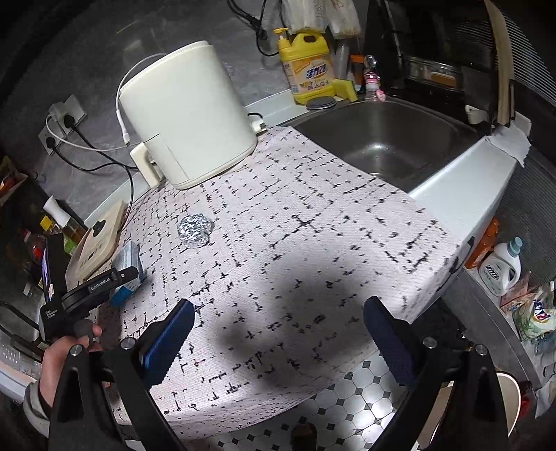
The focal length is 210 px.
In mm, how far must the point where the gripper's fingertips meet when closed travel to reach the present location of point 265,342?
75

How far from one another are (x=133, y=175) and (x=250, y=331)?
1.875 feet

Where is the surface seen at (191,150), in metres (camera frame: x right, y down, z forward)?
(-0.149, -0.152, 0.328)

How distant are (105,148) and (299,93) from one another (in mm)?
565

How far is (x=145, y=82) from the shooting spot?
21.6 centimetres

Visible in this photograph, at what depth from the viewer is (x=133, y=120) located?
264mm

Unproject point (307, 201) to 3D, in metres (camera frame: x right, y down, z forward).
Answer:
(0.038, -0.046, 0.267)

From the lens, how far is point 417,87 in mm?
340

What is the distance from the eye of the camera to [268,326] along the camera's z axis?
0.605ft

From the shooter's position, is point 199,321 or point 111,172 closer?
point 199,321

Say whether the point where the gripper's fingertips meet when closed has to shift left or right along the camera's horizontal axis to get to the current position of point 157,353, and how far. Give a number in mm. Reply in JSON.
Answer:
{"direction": "left", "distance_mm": 52}

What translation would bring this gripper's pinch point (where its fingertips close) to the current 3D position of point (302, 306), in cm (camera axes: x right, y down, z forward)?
(2.1, 2.6, 5.8)

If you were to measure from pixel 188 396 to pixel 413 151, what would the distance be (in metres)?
0.654

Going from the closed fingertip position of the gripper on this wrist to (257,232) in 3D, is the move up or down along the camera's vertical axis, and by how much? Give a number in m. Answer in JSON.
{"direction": "up", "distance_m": 0.042}

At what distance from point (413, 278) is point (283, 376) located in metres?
0.143

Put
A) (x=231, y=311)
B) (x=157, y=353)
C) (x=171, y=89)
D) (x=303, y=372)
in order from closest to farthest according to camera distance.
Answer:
(x=157, y=353)
(x=303, y=372)
(x=231, y=311)
(x=171, y=89)

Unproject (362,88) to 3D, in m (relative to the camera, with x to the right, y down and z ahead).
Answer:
(0.248, -0.439, 0.479)

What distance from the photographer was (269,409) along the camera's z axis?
0.267 m

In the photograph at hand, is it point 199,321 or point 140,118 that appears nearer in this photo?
point 199,321

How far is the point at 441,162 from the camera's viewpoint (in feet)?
0.763

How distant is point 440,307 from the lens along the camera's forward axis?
2.595 feet

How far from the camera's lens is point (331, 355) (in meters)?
0.153

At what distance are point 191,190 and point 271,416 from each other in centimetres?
47.4

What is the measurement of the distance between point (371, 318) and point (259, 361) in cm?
11.4

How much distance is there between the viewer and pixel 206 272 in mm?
249

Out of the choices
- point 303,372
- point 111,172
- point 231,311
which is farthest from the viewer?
point 111,172

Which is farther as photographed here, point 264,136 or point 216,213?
point 264,136
